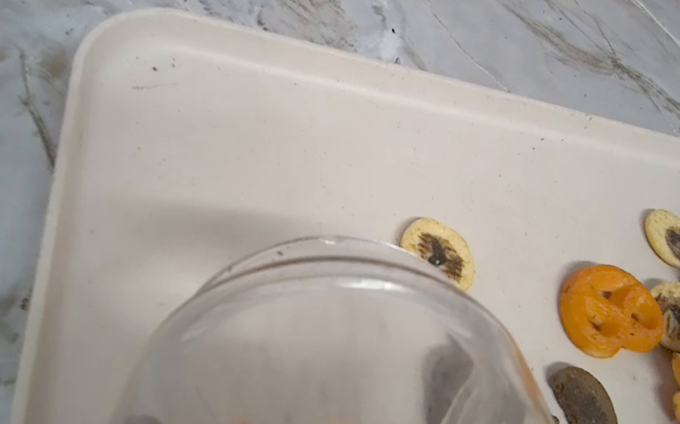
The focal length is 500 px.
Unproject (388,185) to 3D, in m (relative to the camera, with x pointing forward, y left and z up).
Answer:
(0.200, -0.019, 0.008)

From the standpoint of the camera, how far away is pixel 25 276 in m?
0.138

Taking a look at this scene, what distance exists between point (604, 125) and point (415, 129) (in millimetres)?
112

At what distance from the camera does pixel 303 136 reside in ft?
0.645

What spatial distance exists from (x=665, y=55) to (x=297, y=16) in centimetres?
28.0

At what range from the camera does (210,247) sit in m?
0.158

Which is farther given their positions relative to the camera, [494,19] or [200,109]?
[494,19]

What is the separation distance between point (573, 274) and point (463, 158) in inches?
2.58

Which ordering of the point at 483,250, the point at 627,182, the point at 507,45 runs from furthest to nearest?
1. the point at 507,45
2. the point at 627,182
3. the point at 483,250

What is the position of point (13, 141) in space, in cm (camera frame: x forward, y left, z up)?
(15.7, 9.9, 1.9)

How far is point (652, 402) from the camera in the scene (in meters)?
0.194

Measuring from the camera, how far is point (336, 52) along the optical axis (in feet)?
0.697

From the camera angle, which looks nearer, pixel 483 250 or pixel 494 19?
pixel 483 250

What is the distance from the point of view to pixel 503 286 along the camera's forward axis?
195 millimetres

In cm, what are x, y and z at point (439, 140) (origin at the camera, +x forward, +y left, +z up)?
(22.5, -4.3, 2.8)

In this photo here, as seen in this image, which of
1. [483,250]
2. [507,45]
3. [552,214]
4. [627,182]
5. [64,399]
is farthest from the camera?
[507,45]

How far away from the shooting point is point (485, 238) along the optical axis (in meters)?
0.205

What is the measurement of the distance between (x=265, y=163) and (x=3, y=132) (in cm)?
8.0

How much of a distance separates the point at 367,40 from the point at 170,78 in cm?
10.1

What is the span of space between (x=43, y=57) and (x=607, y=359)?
0.758ft

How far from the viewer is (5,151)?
154 mm

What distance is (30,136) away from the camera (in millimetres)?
160

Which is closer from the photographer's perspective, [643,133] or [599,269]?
[599,269]
